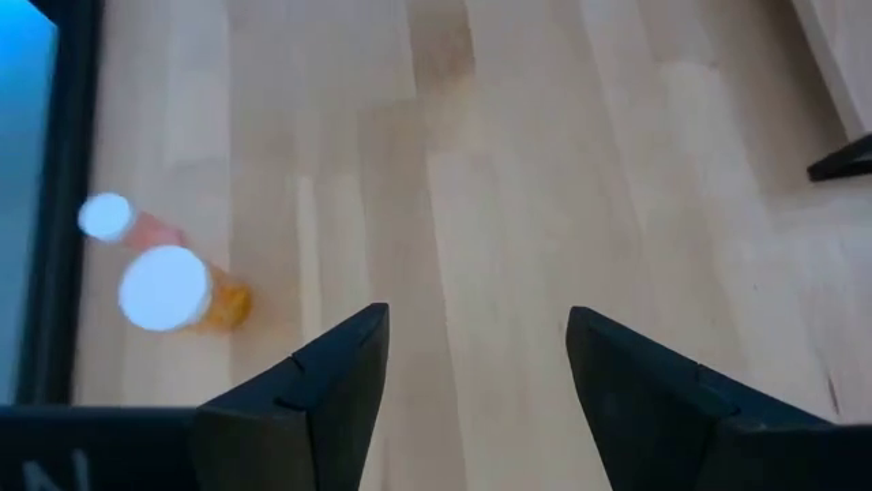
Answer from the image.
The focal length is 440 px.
(1) Hit the small pink bottle at pixel <113, 222> from its right side, as seen in the image: would it move toward the picture's middle?
Solution: No
(2) With respect to the small pink bottle at pixel <113, 222>, does a leftward slide of the gripper in the camera image move it away from it or toward it?
Solution: Toward it
